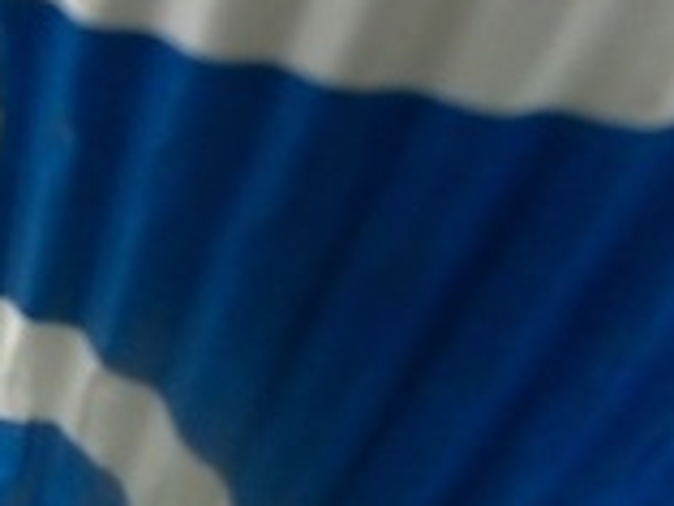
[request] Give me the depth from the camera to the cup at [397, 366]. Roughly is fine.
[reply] Close to 0.05 m.
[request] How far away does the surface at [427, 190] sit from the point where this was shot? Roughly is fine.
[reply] Roughly 0.04 m.
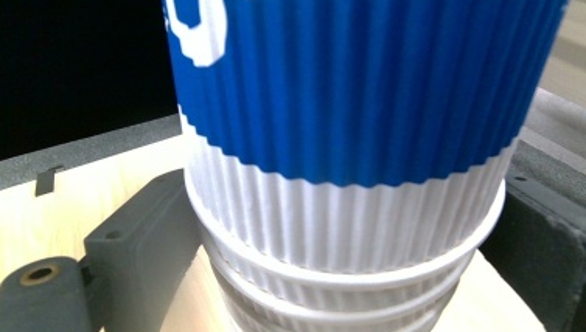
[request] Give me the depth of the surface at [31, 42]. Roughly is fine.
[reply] Close to 1.10 m.
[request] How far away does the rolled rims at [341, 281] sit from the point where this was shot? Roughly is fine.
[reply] Roughly 0.06 m.
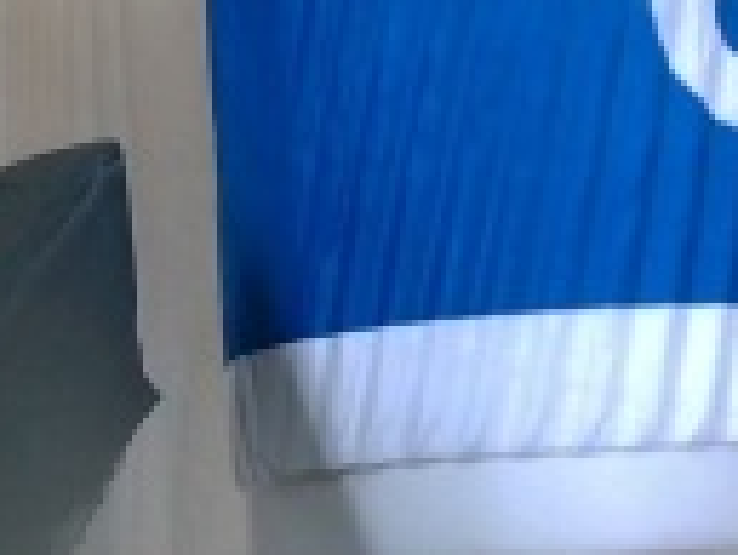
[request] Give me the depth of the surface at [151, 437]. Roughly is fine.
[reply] Close to 0.20 m.
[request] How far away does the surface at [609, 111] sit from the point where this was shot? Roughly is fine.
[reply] Roughly 0.07 m.
